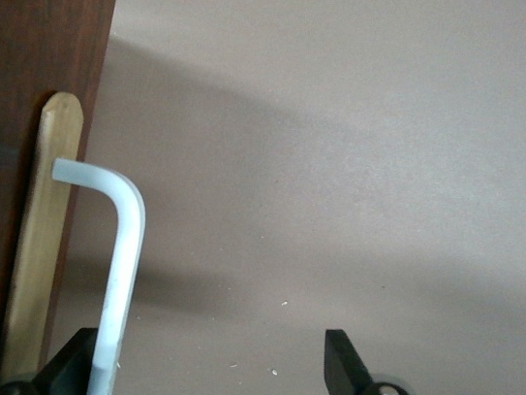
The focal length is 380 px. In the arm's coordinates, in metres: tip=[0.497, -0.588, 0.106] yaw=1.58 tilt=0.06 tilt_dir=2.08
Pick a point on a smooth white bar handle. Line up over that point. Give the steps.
Smooth white bar handle: at (82, 174)
Where the gripper would land: (215, 281)
Offset right in the picture ≈ -0.039 m
Offset up in the picture ≈ 0.075 m
Picture right, in the arm's axes = (cos(yaw), sin(yaw)) = (cos(1.58), sin(1.58)) = (-0.009, 1.000)
Picture up, in the arm's axes = (-sin(yaw), cos(yaw)) = (-1.000, -0.009)
Move = offset right × picture right + offset up × picture up = -0.039 × (-0.009, 1.000) + 0.075 × (-1.000, -0.009) = (-0.075, -0.040) m
New position = tip + move = (0.497, -0.588) + (-0.075, -0.040) = (0.422, -0.628) m
Length of the move = √((-0.075)² + (-0.040)²) = 0.085 m
Already lined up (within 0.02 m)? 0.085 ≥ 0.02, so no
